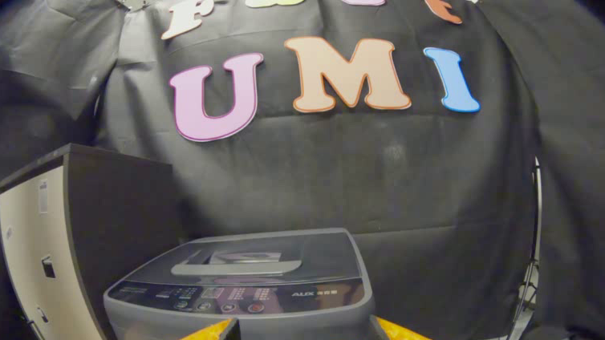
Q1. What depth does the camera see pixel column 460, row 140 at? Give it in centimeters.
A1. 44.0cm

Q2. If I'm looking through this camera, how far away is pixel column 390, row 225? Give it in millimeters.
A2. 418mm

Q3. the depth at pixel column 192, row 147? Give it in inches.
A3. 17.7in

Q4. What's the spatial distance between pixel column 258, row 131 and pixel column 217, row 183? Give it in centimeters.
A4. 12.3cm

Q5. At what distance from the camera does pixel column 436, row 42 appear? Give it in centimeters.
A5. 47.8cm

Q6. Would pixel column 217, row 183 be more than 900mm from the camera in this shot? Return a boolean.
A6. False

